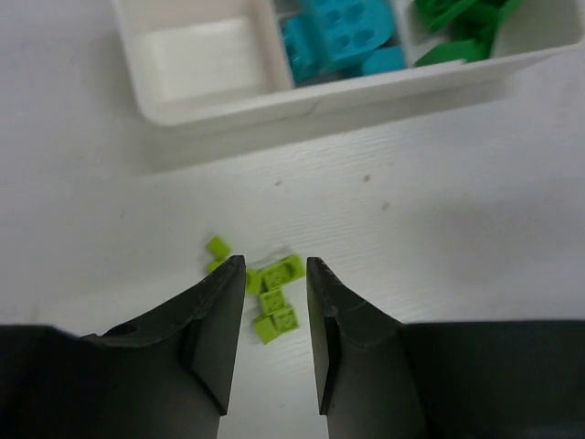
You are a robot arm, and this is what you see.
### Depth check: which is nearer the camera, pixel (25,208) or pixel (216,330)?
pixel (216,330)

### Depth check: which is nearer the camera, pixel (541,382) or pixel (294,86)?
pixel (541,382)

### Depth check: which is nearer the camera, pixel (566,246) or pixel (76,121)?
pixel (76,121)

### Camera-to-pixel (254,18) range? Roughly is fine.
258mm

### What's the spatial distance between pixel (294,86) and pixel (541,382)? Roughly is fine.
258mm

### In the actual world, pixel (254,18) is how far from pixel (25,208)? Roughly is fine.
204mm

